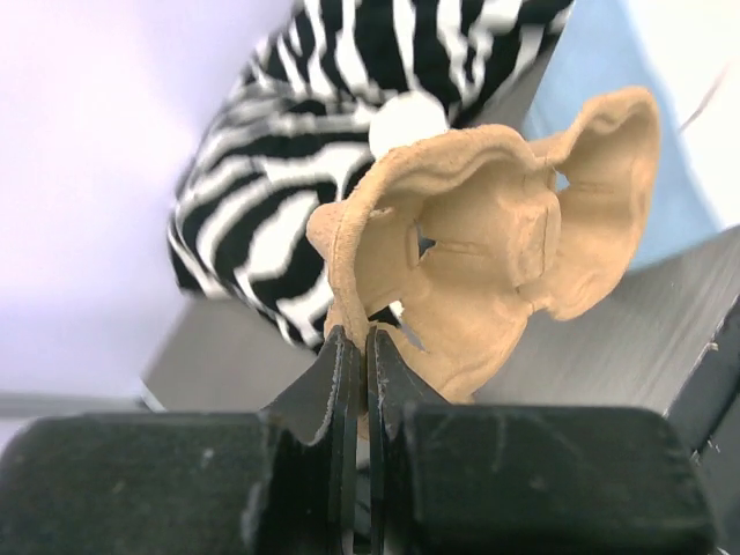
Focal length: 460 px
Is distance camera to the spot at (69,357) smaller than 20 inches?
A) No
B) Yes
A
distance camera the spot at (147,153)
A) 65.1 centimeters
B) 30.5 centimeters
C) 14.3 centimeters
A
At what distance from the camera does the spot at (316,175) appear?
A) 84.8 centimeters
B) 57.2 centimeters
B
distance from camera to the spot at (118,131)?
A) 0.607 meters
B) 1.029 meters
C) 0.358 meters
A
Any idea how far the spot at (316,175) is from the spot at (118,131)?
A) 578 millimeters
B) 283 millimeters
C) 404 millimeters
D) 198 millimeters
B
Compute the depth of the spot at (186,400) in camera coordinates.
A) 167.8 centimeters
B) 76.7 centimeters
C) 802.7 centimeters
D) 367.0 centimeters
B
